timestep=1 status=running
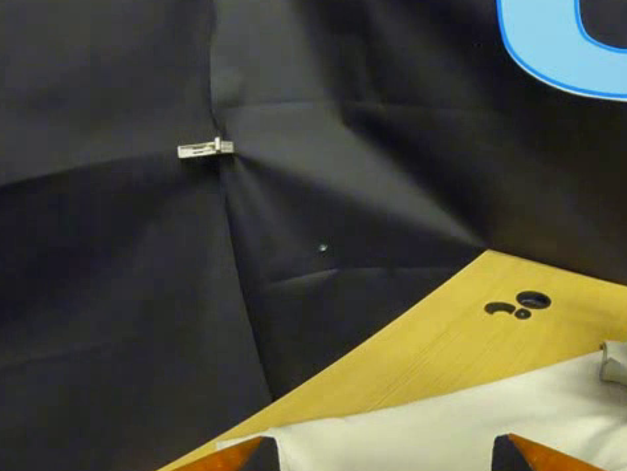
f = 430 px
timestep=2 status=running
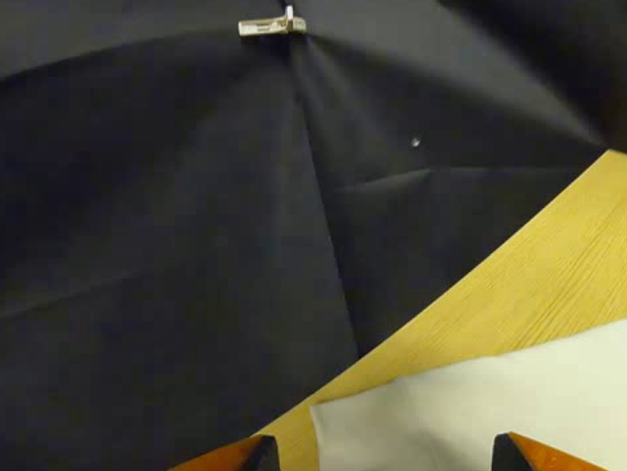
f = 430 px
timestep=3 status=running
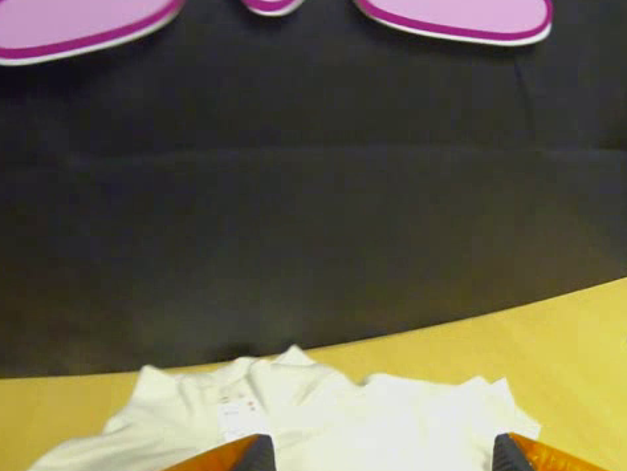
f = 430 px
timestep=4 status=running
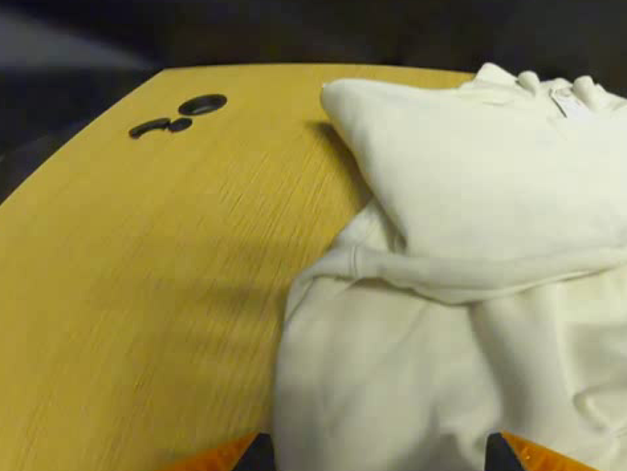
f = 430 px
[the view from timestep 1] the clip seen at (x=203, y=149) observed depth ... 71.0cm
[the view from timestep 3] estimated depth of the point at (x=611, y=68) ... 25.4cm
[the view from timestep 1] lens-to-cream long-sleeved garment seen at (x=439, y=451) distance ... 32.7cm
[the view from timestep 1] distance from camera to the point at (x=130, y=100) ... 62.1cm
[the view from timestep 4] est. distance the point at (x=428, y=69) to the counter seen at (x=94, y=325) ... 46.3cm
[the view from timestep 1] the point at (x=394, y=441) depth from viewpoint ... 34.8cm
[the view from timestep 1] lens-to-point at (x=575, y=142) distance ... 50.6cm
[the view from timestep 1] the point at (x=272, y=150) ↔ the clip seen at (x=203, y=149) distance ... 12.4cm
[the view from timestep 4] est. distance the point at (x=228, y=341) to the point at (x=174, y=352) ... 3.0cm
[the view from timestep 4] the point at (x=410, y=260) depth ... 20.4cm
